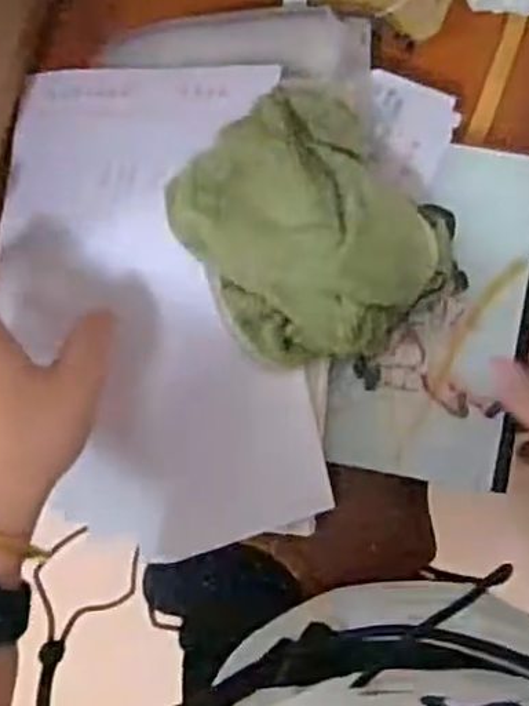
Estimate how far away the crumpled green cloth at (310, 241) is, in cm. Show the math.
Edge pixels: (221, 128), (389, 342)
Real span ≈ 14.9 cm
Apparent span = √((389 - 221)² + (342 - 128)²) = 272 px
Focal length ≈ 880 px
Distance = focal length × real span / apparent span = 880 × 14.9 / 272 = 48.2 cm
